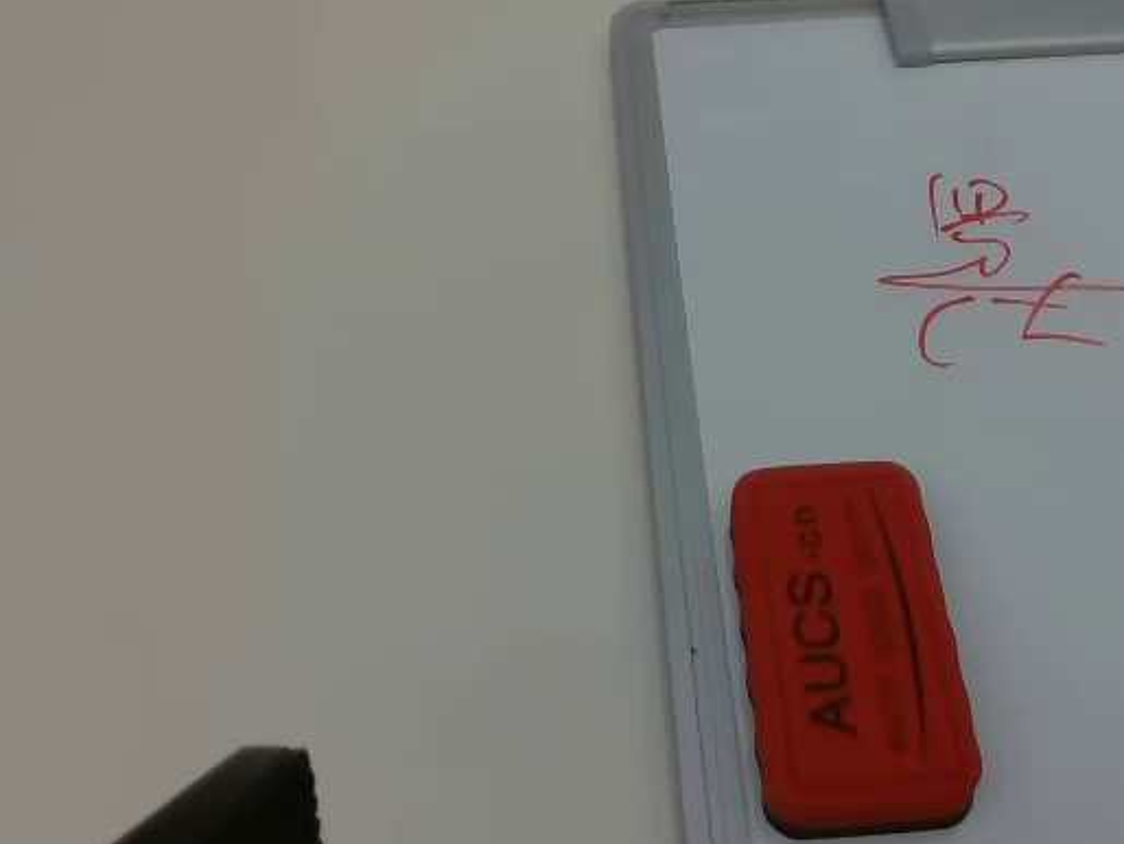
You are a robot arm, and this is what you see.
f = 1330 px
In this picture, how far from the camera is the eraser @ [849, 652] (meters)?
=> 0.371 m.
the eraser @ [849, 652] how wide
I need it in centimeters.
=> 5.9 cm.
